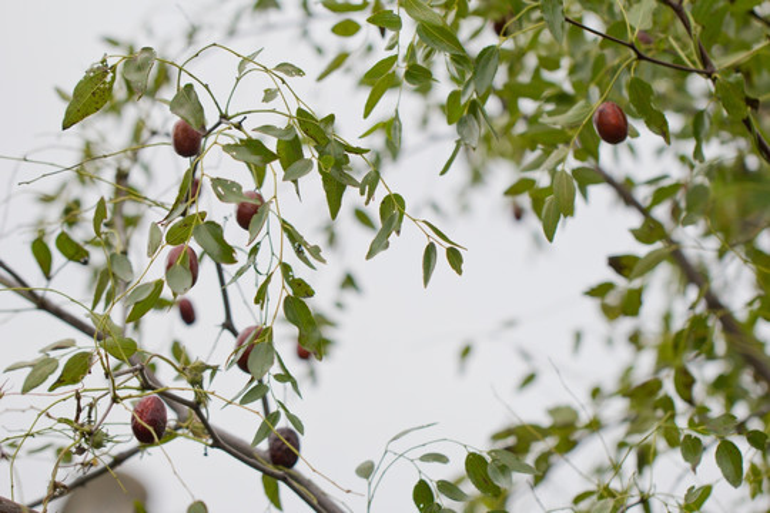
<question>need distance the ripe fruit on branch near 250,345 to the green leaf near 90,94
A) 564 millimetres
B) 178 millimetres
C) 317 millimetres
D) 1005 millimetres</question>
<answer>B</answer>
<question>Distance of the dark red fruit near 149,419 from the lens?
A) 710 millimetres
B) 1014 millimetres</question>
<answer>A</answer>
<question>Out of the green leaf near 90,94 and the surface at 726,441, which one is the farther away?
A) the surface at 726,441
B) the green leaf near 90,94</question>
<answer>A</answer>
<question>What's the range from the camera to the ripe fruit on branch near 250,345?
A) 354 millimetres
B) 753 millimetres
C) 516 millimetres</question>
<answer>B</answer>
